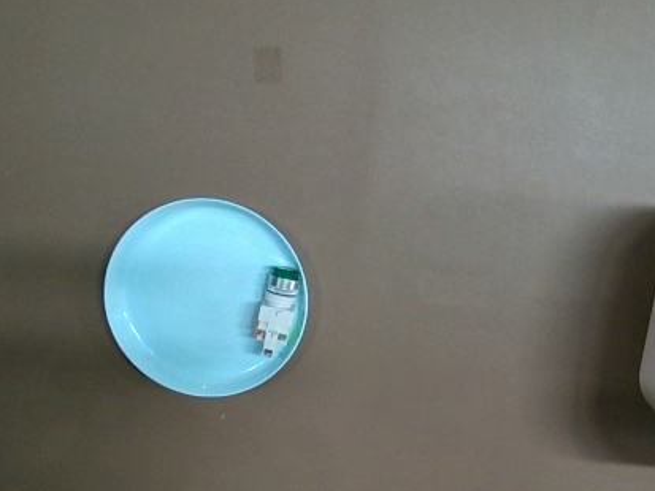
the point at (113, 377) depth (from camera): 59.2 centimeters
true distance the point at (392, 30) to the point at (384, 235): 17.8 centimeters
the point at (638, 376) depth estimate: 57.6 centimeters
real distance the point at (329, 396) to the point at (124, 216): 25.4 centimeters
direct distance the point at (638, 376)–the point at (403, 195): 29.1 centimeters
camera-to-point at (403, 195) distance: 56.4 centimeters
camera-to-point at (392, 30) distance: 54.9 centimeters
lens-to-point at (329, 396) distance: 58.8 centimeters
